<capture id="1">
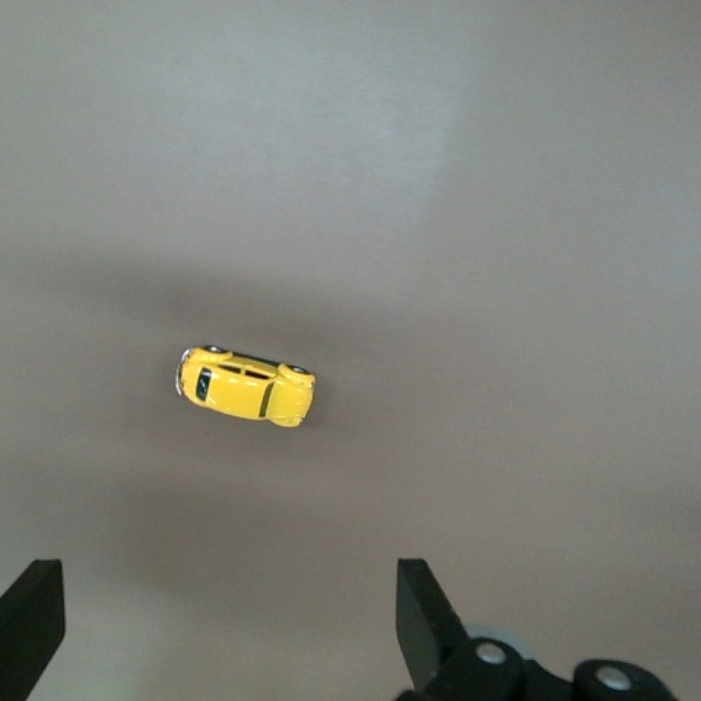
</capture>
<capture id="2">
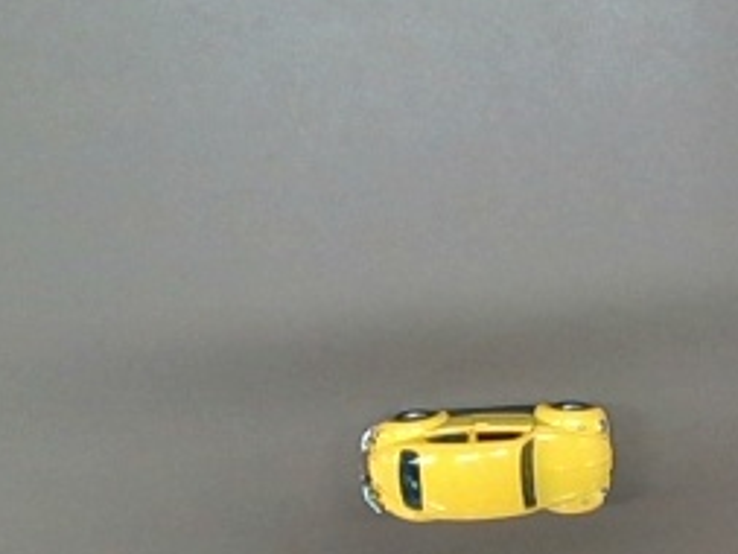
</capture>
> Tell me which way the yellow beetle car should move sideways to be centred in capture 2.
Left
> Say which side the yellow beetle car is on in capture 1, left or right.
Left
